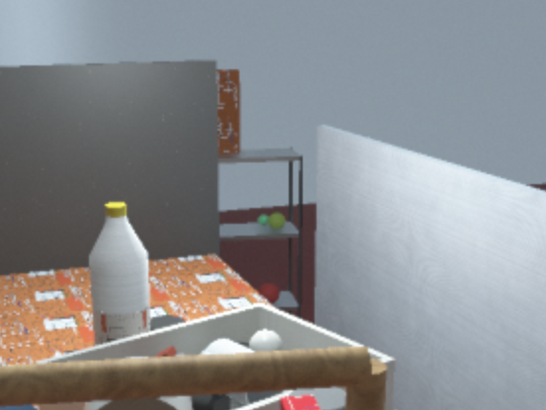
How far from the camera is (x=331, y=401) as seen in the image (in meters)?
0.990

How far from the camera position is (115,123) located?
1.967 meters

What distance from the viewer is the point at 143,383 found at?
0.495 meters

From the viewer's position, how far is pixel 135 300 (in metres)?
1.258

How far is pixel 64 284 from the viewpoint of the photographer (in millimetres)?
1884
